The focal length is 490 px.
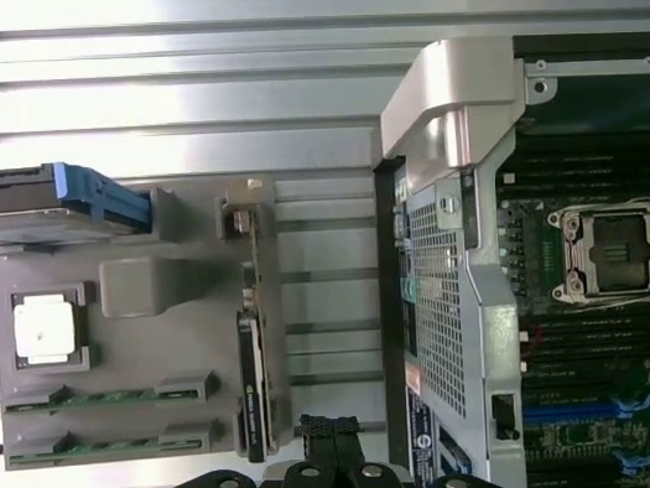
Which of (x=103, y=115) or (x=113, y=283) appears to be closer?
(x=113, y=283)

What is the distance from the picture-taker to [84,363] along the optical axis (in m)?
0.34

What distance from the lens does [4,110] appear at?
1.211 ft

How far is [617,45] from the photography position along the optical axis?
0.736 feet

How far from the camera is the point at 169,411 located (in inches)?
14.01

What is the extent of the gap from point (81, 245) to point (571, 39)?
0.34 meters

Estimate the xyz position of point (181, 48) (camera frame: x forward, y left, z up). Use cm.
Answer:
(38.1, 11.3, 15.3)

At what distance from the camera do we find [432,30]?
393mm

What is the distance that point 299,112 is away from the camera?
0.38 meters

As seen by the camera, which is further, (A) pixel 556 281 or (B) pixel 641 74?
(A) pixel 556 281

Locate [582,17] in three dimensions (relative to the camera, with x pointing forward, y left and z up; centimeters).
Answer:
(39.9, -20.6, 18.1)

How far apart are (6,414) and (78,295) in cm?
9.5

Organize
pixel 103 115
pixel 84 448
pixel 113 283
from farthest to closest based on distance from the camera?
pixel 103 115 > pixel 84 448 > pixel 113 283

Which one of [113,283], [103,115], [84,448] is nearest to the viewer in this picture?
[113,283]

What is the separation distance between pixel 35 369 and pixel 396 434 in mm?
270

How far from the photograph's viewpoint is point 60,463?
1.116 ft

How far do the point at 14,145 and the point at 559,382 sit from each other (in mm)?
455

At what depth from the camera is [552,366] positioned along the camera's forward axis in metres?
0.37

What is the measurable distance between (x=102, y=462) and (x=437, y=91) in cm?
35.0

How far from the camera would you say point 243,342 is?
29.3 cm

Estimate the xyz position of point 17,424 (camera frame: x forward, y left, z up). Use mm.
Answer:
(352, 231, -136)

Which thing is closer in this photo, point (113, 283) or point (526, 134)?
point (113, 283)

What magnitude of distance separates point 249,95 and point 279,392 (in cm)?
23.0
